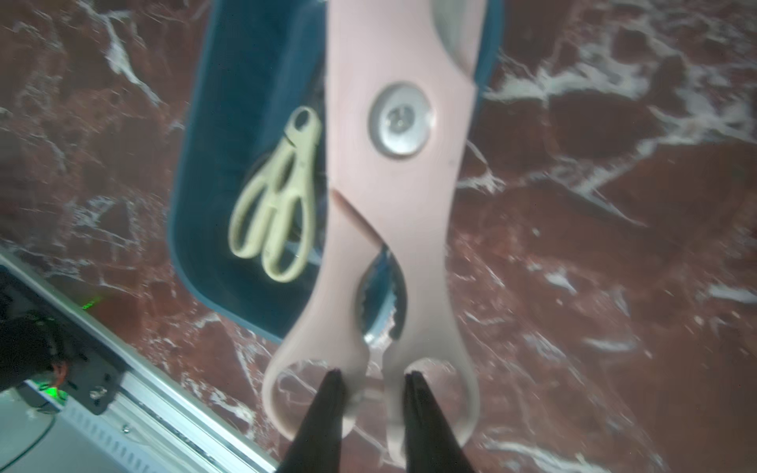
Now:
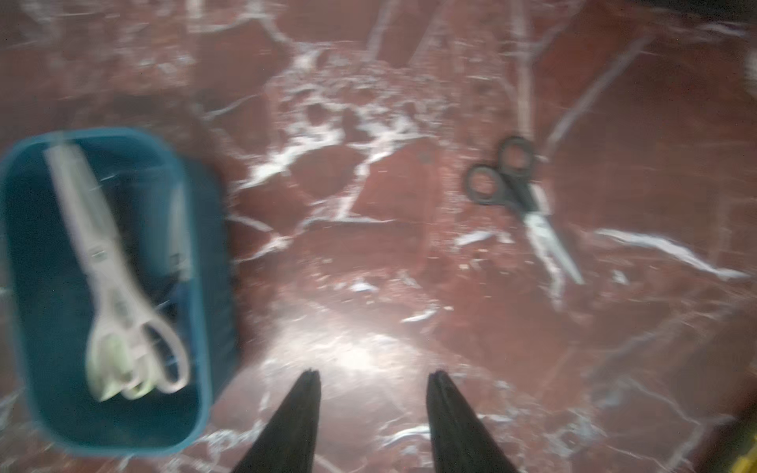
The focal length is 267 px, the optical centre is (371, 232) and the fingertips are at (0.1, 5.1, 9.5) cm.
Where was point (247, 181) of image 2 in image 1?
[492, 90]
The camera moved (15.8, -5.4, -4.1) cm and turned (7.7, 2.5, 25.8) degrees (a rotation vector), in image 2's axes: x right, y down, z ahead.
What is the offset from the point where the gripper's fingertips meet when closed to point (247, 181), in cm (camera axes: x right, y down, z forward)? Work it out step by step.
In image 1: (492, 90)
Lens distortion: small
Without the rotation = (492, 90) rotated by (-7.7, -2.5, -25.8) degrees = (411, 102)
Disparity in x = 411 - 247 = 164 px
Pixels from centre = 411 - 371 = 40 px
Depth = (focal length * move right - pixels from centre * move ahead) / disparity = (267 * 15.8 - 40 * (-4.1)) / 164 = (4218.6 - (-164)) / 164 = 4382.6 / 164 = 26.7 cm
Right of the camera ≈ -12.5 cm
Down from the camera ≈ -4.8 cm
Offset = (right, down, depth) - fingertips = (-12.5, -4.8, 26.7) - (0.1, 5.1, 9.5) = (-12.6, -9.9, 17.2) cm
If I closed now, would that point be between the fingertips? no
